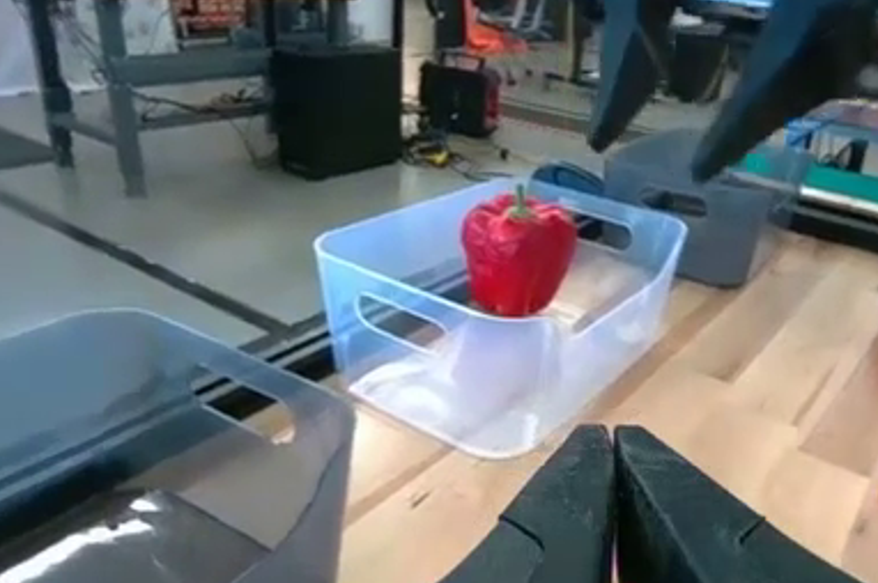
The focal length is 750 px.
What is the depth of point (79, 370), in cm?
29.1
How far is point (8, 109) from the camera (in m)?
4.283
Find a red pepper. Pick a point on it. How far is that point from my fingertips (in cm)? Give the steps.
Where the fingertips would meet: pixel (618, 464), depth ≈ 11.0 cm
Red pepper: pixel (515, 226), depth ≈ 46.2 cm
Forward = object depth − fingertip depth = 46.2 − 11.0 = 35.2 cm
Right of the fingertips ≈ -3.1 cm
Down from the fingertips ≈ -8.6 cm
Total distance = √(forward² + right² + down²) = √(35.2² + (-3.1)² + (-8.6)²) = 36.4 cm
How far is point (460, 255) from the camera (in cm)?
47.6
